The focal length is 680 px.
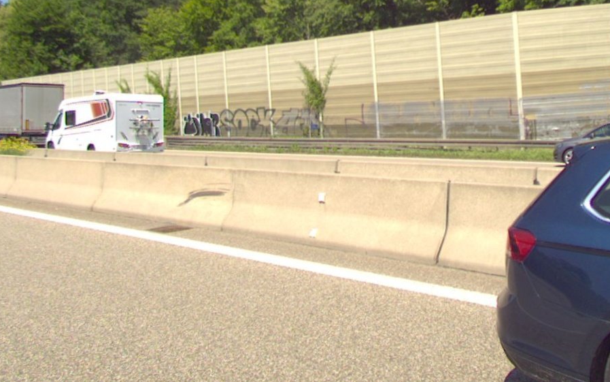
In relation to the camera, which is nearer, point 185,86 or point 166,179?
point 166,179

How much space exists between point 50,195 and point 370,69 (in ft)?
75.9

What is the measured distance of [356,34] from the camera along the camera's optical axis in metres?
37.6

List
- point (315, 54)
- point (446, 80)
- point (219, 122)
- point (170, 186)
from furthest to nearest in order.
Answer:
point (219, 122) → point (315, 54) → point (446, 80) → point (170, 186)

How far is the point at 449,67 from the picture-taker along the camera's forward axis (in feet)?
99.8

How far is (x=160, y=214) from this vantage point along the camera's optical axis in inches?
406

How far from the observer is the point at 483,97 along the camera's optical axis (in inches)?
1151

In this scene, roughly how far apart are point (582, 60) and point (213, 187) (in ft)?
73.3

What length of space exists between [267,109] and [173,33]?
27014mm

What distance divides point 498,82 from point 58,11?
5613cm

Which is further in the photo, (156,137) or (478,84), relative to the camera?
(478,84)

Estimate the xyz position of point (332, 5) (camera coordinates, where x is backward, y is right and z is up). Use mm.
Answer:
(-37312, 1542, 10101)

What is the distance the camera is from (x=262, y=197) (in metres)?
8.91

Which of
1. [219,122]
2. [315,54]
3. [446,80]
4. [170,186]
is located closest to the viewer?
[170,186]

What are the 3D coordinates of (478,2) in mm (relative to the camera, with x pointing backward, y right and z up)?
(-33394, 8898, 9339)

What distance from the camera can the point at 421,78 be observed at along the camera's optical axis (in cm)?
3152

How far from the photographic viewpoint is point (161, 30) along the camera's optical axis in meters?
66.1

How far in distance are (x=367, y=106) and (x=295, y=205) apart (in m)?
26.3

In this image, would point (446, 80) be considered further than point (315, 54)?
No

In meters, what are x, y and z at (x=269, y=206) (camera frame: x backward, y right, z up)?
(-8.78, -0.44, -0.19)

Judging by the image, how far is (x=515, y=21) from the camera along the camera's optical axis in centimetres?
2776

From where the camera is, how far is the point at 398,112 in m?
32.7

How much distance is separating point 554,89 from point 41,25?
59790mm
